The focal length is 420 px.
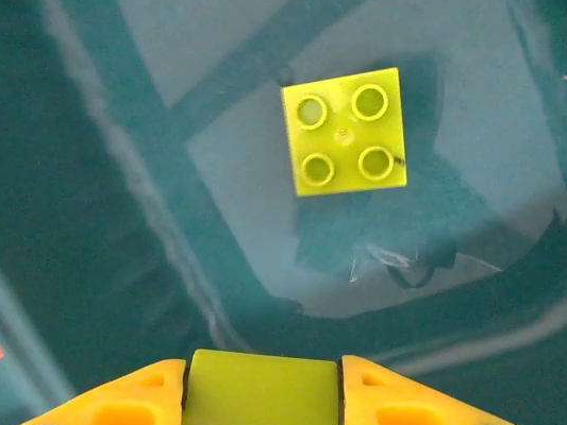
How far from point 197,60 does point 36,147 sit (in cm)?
5.9

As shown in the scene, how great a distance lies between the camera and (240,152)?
5.73 inches

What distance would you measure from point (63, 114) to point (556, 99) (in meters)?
0.152

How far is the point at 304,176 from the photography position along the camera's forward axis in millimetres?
120

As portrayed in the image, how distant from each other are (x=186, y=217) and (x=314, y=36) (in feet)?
0.254

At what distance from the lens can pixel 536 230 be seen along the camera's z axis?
12.9 centimetres

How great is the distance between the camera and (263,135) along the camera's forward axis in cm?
14.2

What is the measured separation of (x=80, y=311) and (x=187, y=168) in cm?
6.1

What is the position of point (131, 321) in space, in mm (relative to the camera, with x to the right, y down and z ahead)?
(-51, 36, 135)

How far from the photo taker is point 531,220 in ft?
0.422

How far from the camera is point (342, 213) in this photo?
142mm

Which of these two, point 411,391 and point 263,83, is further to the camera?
point 263,83

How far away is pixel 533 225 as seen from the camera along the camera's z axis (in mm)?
129

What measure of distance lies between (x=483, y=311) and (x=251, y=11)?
0.124m

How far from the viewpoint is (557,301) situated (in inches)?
5.19

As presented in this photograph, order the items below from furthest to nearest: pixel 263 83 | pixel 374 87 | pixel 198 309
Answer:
pixel 198 309 > pixel 263 83 > pixel 374 87

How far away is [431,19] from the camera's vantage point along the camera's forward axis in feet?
0.397

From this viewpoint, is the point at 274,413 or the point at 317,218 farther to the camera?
the point at 317,218

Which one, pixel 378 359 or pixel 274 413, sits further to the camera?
pixel 378 359

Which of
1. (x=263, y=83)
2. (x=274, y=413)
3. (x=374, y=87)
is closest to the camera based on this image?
(x=274, y=413)

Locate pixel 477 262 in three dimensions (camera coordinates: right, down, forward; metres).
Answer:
(0.062, 0.016, 0.136)

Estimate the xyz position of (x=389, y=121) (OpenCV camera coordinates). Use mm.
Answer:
(28, -24, 113)

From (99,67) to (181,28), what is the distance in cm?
3.5
